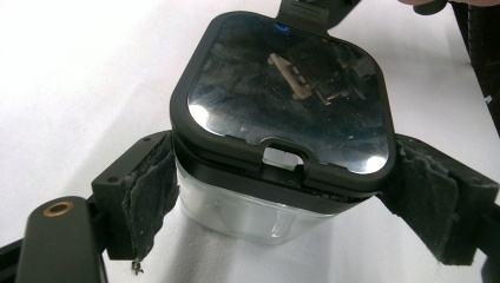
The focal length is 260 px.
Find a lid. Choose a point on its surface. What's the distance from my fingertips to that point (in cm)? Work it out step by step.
Where the fingertips would meet: pixel (272, 146), depth ~ 11.2 cm
Lid: pixel (280, 90), depth ~ 7.7 cm
Ahead = object depth - fingertip depth = 7.7 - 11.2 = -3.5 cm
Right of the fingertips ~ -0.1 cm
Down from the fingertips ~ -1.7 cm
Total distance = sqrt(ahead**2 + right**2 + down**2) = sqrt((-3.5)**2 + (-0.1)**2 + (-1.7)**2) = 3.9 cm
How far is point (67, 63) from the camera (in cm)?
18.3
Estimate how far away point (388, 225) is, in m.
0.167
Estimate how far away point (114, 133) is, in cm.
16.2
